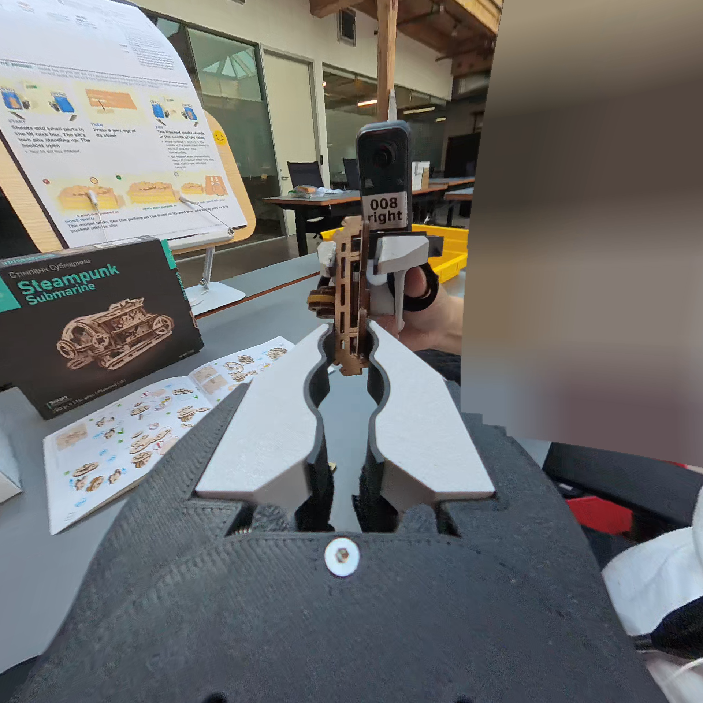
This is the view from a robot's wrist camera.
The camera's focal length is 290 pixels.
1. The spot at <394, 373> is how far from the camera?
a) 18 inches b) 38 inches c) 8 inches d) 4 inches
d) 4 inches
2. What is the depth separation between the spot at <644, 610> and the spot at <86, 125>, the farther of the two?
a) 5 inches b) 9 inches
b) 9 inches
3. Can you tell if the spot at <410, 155> is more than 20 inches away from the camera?
a) Yes b) No
b) No
4. how far the spot at <394, 373> from the spot at <226, 26>
a) 119 inches b) 211 inches
b) 211 inches
